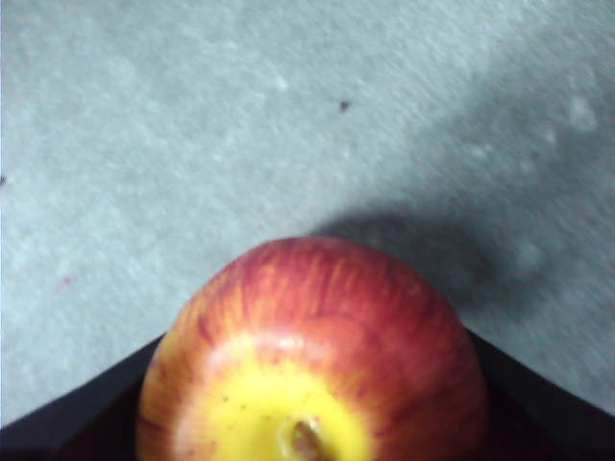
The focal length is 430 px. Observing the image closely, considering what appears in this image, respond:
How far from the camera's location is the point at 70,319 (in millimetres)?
149

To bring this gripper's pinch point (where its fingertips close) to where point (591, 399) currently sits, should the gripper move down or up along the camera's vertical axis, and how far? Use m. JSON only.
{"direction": "down", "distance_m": 0.020}

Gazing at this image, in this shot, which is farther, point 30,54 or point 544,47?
point 30,54

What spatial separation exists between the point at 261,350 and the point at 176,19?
0.390ft

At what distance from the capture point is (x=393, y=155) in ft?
0.435

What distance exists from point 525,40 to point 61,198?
156mm

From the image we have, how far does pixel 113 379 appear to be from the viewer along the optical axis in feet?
0.291

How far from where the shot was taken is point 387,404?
0.223ft

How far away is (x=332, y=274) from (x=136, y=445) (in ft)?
0.162

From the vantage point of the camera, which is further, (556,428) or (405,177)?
(405,177)

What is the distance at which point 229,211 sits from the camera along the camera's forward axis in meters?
0.140

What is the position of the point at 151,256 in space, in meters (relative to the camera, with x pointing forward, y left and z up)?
(0.144, 0.054, -0.009)

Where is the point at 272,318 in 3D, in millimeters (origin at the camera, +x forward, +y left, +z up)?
(72, 7, -15)

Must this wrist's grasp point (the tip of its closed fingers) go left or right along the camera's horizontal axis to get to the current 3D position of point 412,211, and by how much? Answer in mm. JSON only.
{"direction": "right", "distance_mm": 29}

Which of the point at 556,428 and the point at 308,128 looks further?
the point at 308,128

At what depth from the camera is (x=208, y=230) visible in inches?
5.56

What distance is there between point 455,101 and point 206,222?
8.6 cm

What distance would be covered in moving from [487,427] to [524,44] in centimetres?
10.6

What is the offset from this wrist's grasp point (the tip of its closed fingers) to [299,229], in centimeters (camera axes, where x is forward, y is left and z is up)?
(1.4, 0.6, 3.0)

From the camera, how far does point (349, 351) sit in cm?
6.9

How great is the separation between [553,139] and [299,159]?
7.5cm

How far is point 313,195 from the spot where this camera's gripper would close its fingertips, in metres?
0.042

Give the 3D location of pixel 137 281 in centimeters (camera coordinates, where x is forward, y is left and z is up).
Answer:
(14.5, 5.9, -1.8)

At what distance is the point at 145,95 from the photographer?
0.144 metres

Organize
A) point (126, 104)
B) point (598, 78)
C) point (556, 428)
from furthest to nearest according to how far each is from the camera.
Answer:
point (126, 104)
point (598, 78)
point (556, 428)

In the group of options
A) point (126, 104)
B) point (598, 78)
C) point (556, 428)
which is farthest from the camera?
point (126, 104)

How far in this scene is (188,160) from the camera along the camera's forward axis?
0.142 meters
